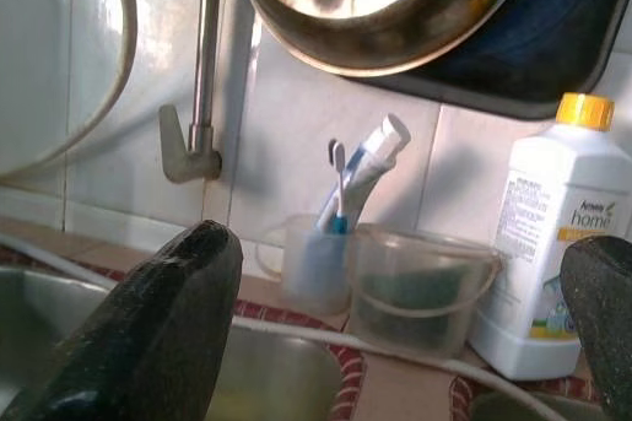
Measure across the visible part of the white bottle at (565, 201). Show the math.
True size ≈ 22.7 cm
Opposite edges: (527, 379), (589, 96)
Size in pixels = √((589 - 527)² + (379 - 96)²) = 290 px
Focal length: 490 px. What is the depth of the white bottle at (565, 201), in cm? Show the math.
Distance from the camera = focal length × true size / size in pixels = 490 × 22.7 / 290 = 38.4 cm
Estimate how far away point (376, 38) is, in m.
0.39
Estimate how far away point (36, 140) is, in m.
0.53
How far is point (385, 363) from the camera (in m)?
0.39
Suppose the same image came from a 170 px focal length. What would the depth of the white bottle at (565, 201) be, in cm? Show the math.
Distance from the camera = focal length × true size / size in pixels = 170 × 22.7 / 290 = 13.3 cm
